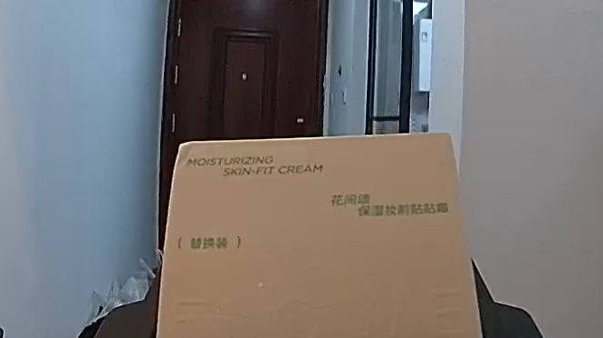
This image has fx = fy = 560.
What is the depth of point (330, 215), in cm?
8.8
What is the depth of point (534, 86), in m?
1.485
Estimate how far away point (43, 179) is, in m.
1.588
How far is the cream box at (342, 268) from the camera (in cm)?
8.8
